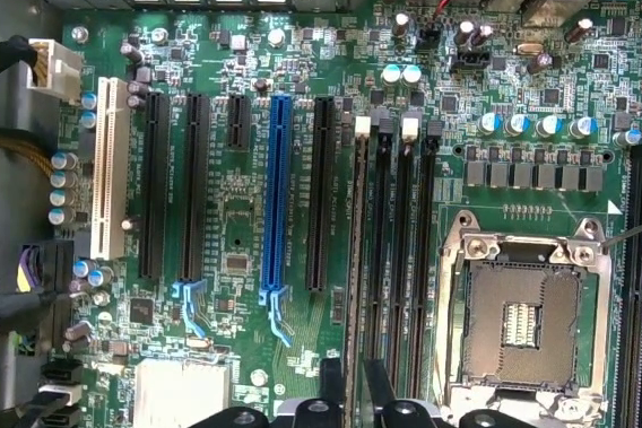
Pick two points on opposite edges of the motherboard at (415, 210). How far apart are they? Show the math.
Physical span ≈ 27.6 cm
Opposite edges: (50, 217), (635, 206)
Apparent span = √((635 - 50)² + (217 - 206)²) = 585 px
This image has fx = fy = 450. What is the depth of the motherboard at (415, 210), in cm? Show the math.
Distance from the camera = focal length · physical span / apparent span = 450 · 27.6 / 585 = 21.2 cm
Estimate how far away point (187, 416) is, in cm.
21.3
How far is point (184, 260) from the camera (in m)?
0.211
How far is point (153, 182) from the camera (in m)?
0.213
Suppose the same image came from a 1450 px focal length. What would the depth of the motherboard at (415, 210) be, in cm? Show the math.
Distance from the camera = focal length · physical span / apparent span = 1450 · 27.6 / 585 = 68.4 cm
